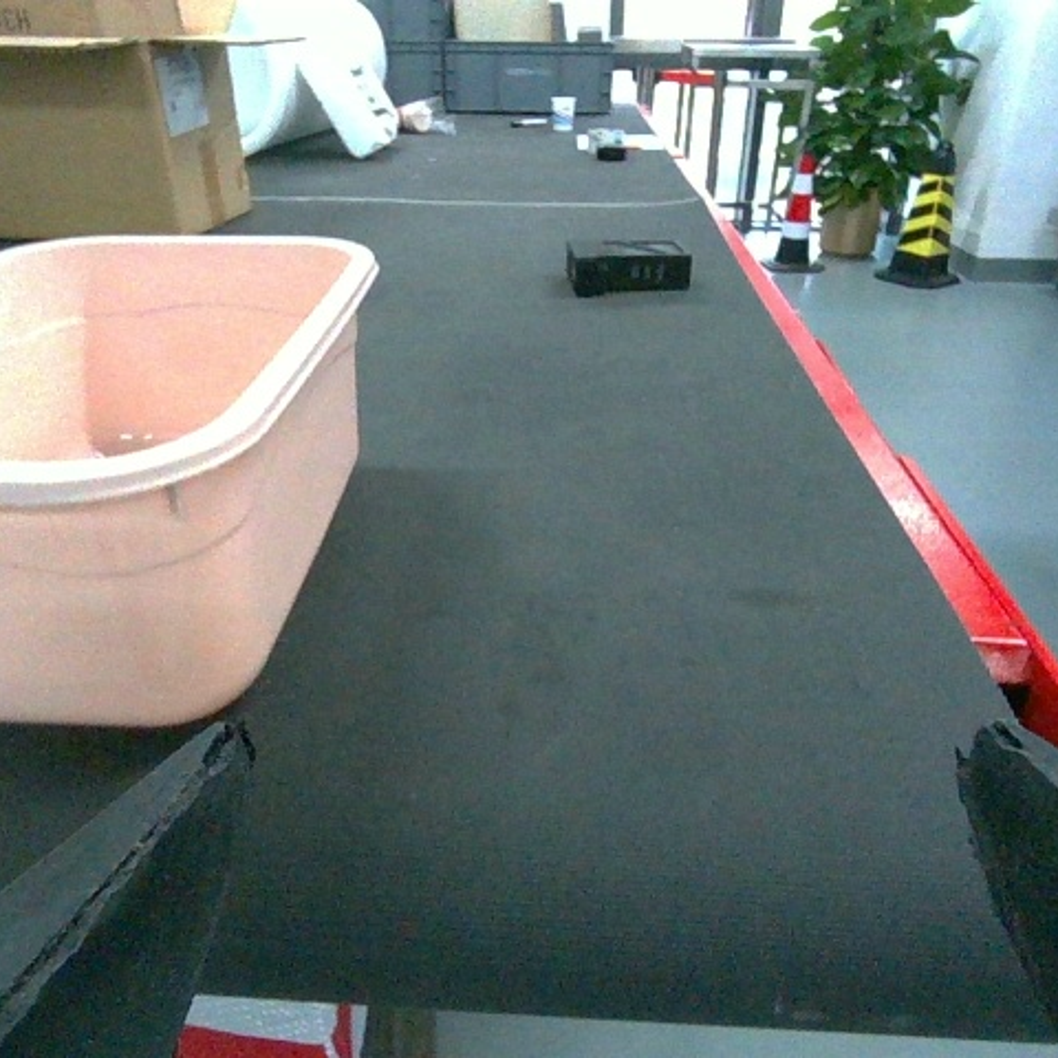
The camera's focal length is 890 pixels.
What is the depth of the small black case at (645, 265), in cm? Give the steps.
Physical span ≈ 14.6 cm
Edge pixels: (566, 271), (691, 262)
Span in the image = √((691 - 566)² + (271 - 262)²) = 125 px
Distance from the camera = focal length × physical span / span in the image = 890 × 14.6 / 125 = 104.0 cm
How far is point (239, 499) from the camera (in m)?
0.35
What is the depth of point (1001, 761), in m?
0.09
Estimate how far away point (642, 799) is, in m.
0.36
